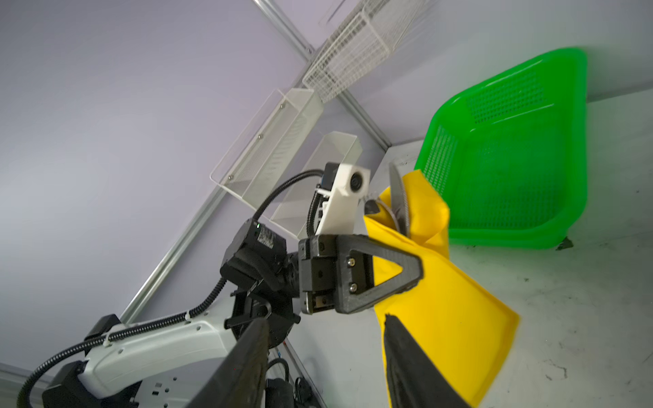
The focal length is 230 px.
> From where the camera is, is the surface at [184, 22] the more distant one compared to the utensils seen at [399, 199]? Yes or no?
Yes
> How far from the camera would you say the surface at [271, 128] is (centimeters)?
Maybe 68.1cm.
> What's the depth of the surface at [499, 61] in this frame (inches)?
Roughly 18.9in.
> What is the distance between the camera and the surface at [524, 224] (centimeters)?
Its depth is about 38.6cm.
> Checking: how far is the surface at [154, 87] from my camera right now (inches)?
Approximately 22.4in.
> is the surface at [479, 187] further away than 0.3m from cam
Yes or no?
Yes
